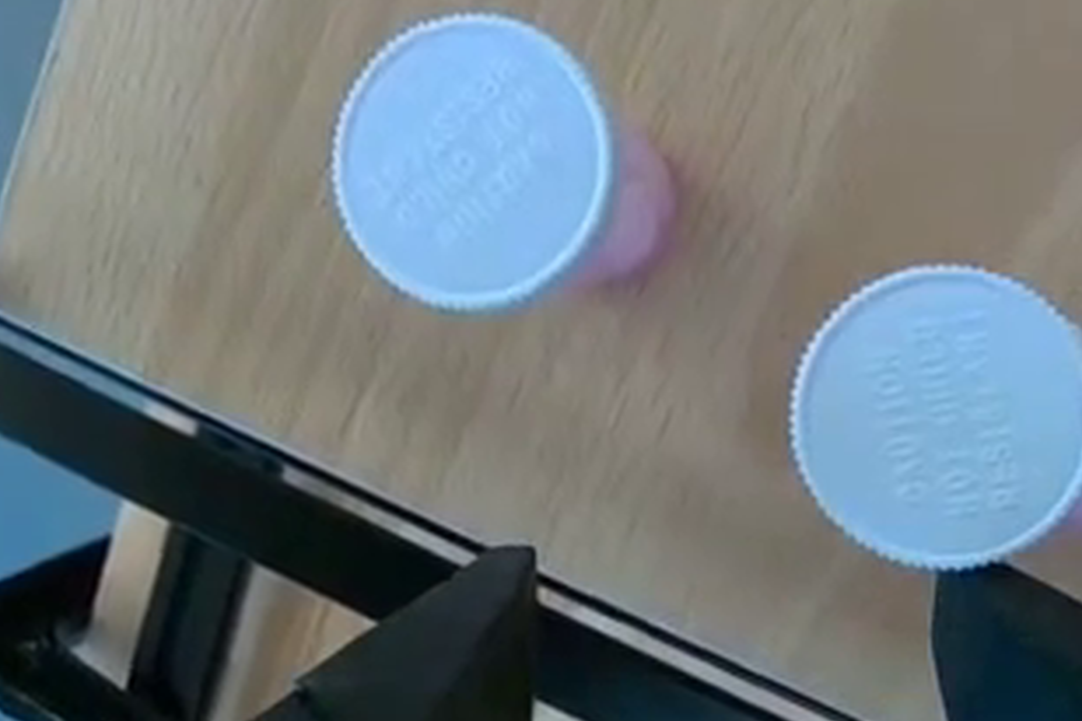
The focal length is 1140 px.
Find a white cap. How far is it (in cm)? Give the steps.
Position in the image: (474, 159)
Opposite edges: (474, 15), (474, 309)
Size in pixels = 309 - 15 = 294 px
Actual size ≈ 2.6 cm
Distance = focal length × actual size / size in pixels = 1140 × 2.6 / 294 = 10.1 cm
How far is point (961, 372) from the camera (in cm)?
9.7
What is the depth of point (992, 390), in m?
0.10
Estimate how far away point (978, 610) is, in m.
0.10
